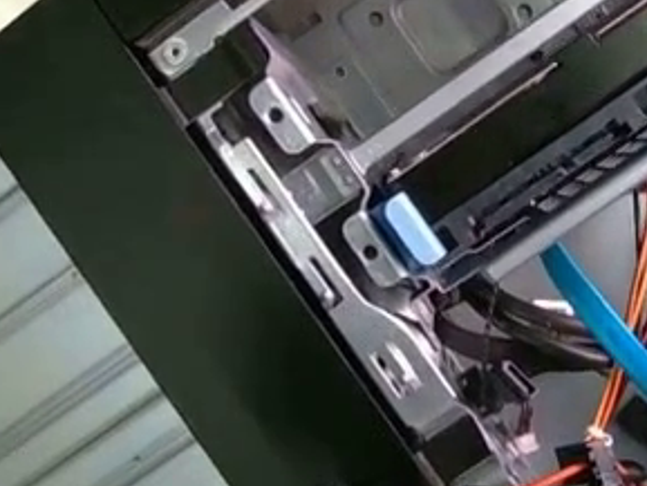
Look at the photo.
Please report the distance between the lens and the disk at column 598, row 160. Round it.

20 centimetres

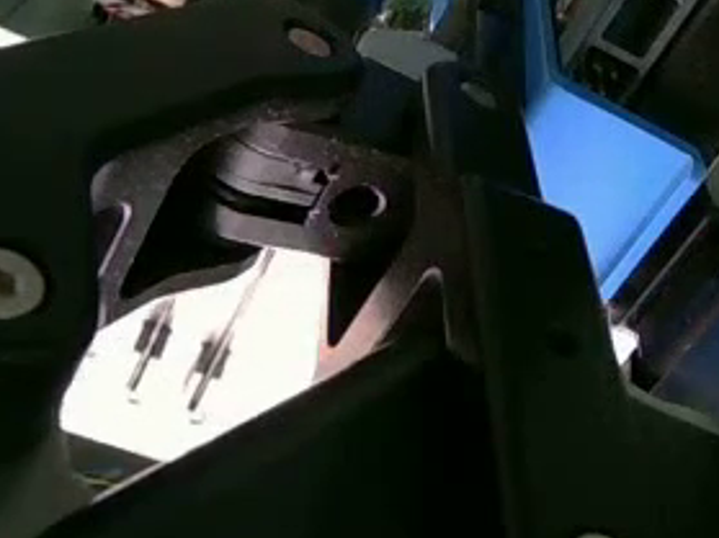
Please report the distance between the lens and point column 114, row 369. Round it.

63 centimetres

